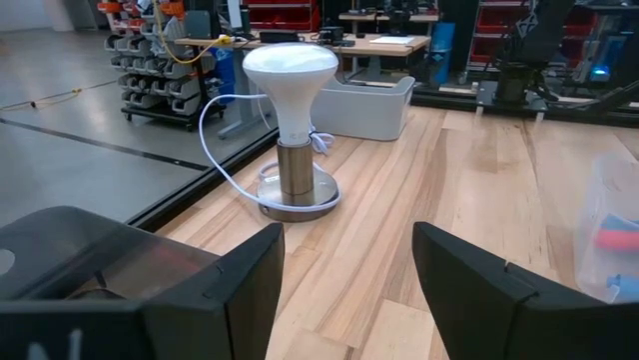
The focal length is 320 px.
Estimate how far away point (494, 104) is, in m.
0.656
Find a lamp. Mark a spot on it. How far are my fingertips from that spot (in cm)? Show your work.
Where the fingertips would meet: at (352, 239), depth ≈ 11.0 cm
Lamp: at (290, 69), depth ≈ 29.2 cm
Ahead = object depth − fingertip depth = 29.2 − 11.0 = 18.2 cm
Right of the fingertips ≈ -3.9 cm
Down from the fingertips ≈ -12.2 cm
Straight-line distance = √(ahead² + right² + down²) = √(18.2² + (-3.9)² + (-12.2)²) = 22.3 cm
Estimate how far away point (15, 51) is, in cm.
513.8
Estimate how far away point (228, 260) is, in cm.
7.6
